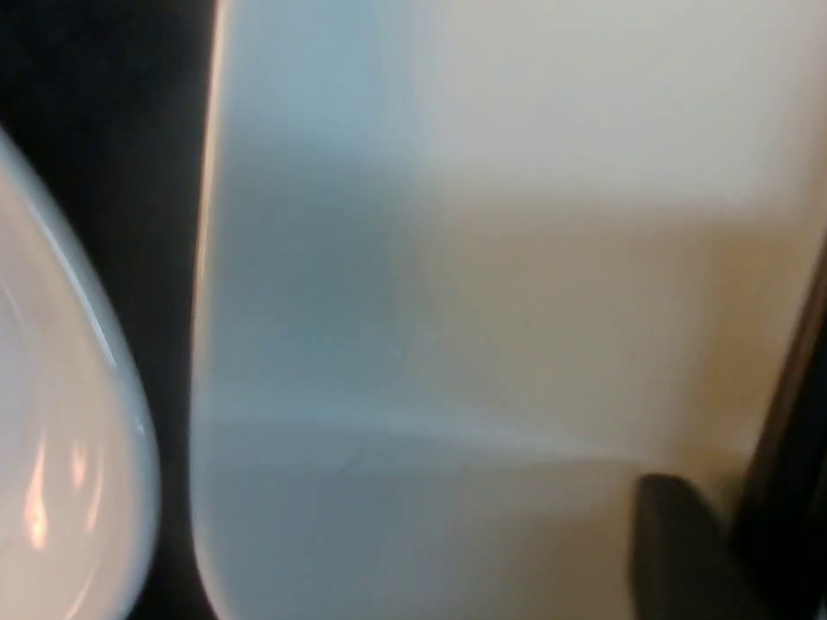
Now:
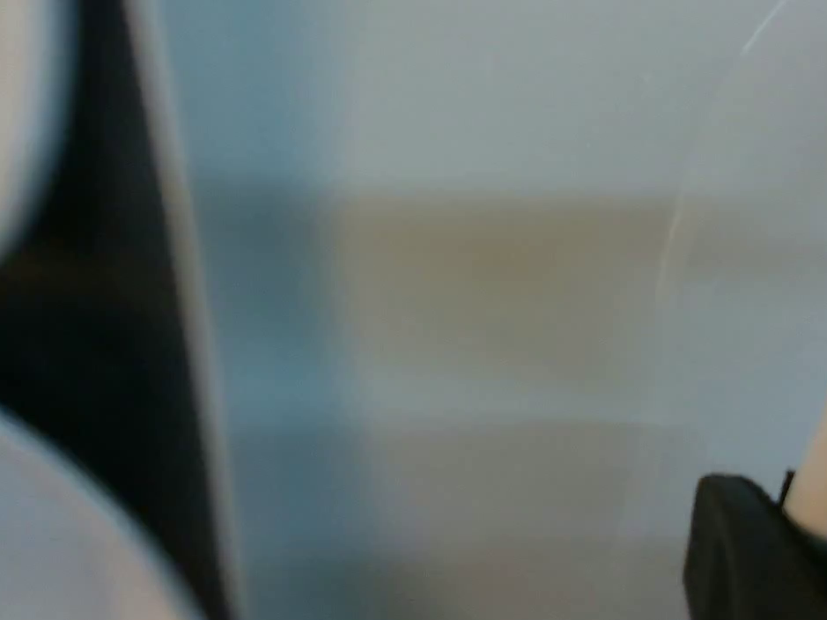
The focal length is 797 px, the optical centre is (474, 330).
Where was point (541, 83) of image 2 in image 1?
out of view
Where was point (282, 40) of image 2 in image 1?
out of view
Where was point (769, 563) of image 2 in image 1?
on the gripper
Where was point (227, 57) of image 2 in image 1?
out of view
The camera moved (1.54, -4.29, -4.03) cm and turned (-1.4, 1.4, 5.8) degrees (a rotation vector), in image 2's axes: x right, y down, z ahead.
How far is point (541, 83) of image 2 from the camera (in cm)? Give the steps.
In image 1: out of view, so can't triangulate
Depth ≈ 12.7 cm
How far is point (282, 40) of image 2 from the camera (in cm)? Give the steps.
In image 1: out of view, so can't triangulate
Depth ≈ 12.8 cm
